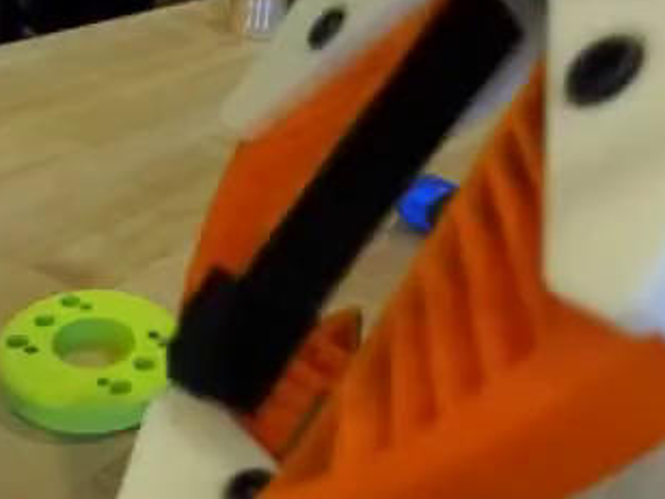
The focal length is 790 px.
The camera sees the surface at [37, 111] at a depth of 24 in.
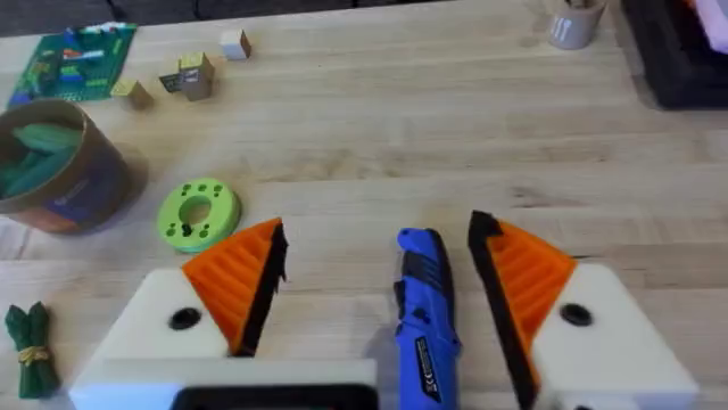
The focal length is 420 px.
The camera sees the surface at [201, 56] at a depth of 23 in.
